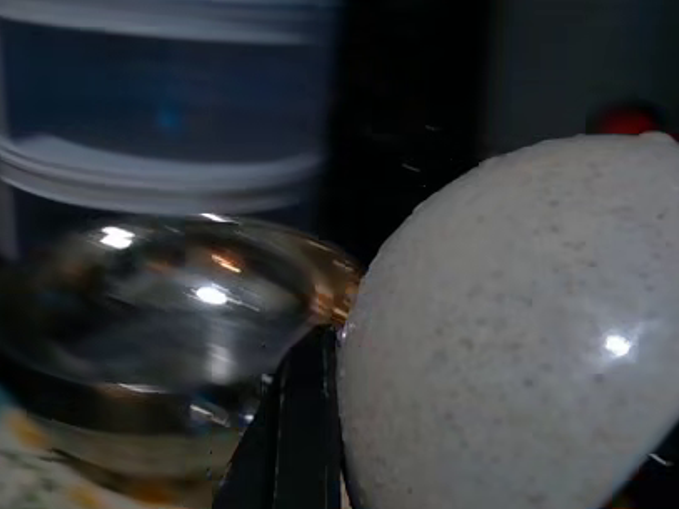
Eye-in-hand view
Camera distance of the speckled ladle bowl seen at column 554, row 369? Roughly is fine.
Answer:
About 6 centimeters from the camera.
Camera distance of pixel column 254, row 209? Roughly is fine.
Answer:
About 41 centimeters from the camera.
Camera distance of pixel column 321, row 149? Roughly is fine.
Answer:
About 48 centimeters from the camera.
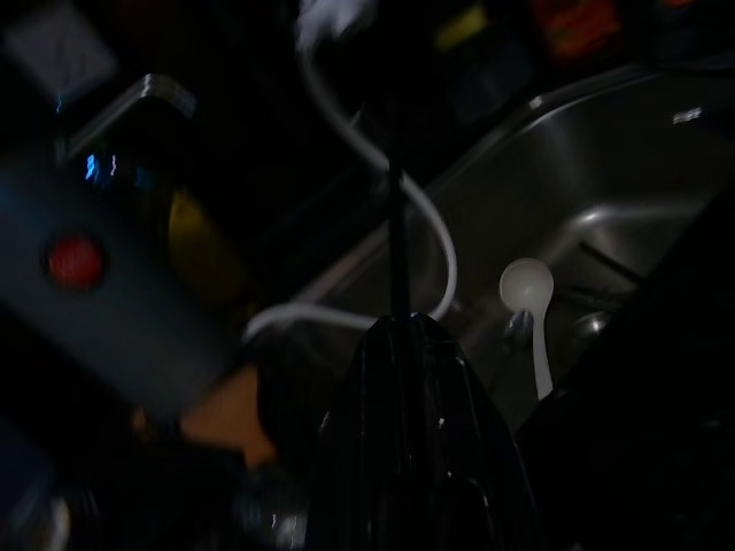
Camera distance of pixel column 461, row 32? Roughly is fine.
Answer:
About 67 centimeters from the camera.
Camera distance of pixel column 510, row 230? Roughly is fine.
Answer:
About 67 centimeters from the camera.
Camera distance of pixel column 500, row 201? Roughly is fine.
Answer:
About 66 centimeters from the camera.
